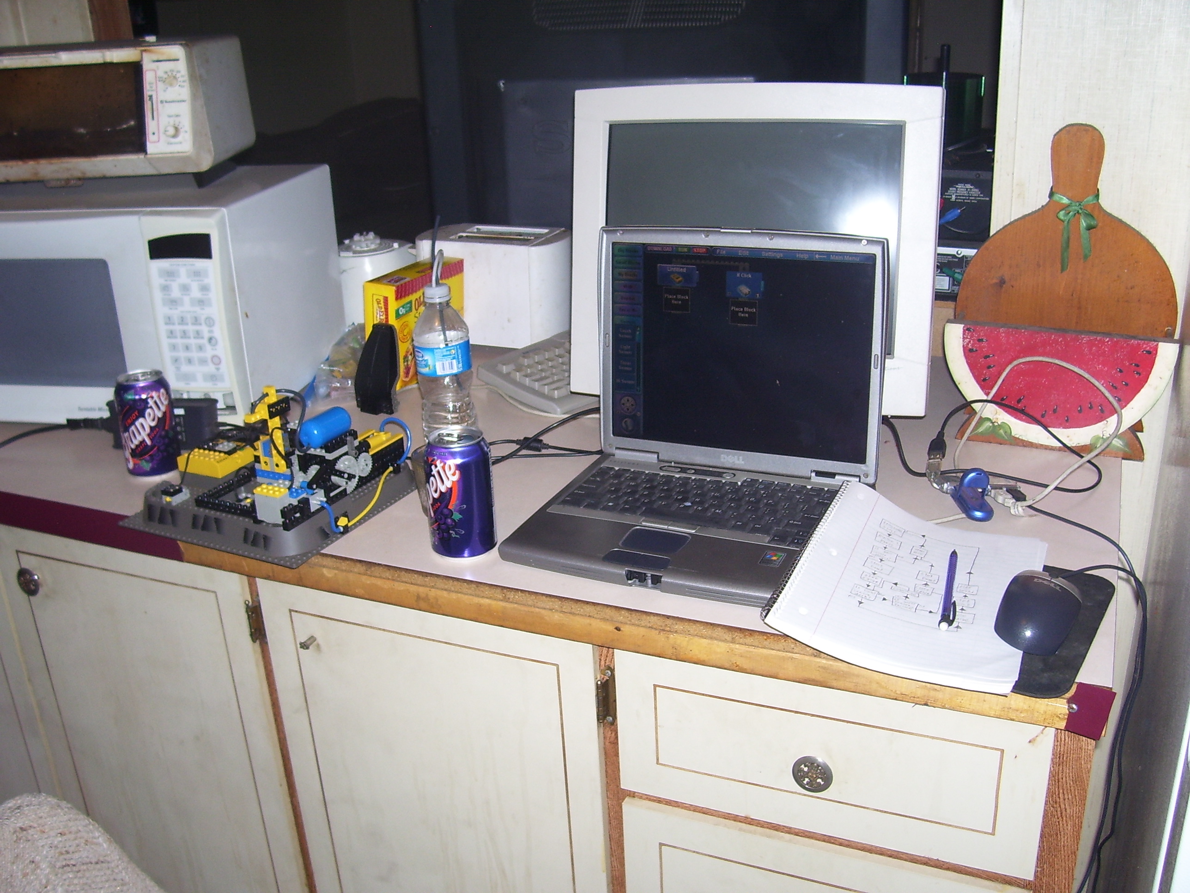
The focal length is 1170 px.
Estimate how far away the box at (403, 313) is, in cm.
174.1
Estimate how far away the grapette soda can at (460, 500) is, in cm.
116.2
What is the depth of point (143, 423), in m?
1.38
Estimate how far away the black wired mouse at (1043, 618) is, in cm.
95.8
